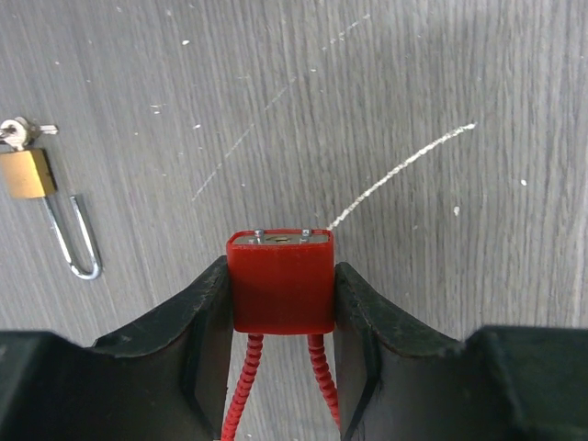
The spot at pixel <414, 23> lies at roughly 5.2 inches from the camera.
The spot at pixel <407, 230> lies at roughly 6.1 inches from the camera.
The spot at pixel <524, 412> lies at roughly 1.2 inches from the camera.
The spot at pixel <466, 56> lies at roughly 5.1 inches from the camera.
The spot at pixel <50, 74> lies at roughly 7.8 inches from the camera.
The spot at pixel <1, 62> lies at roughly 8.2 inches from the camera.
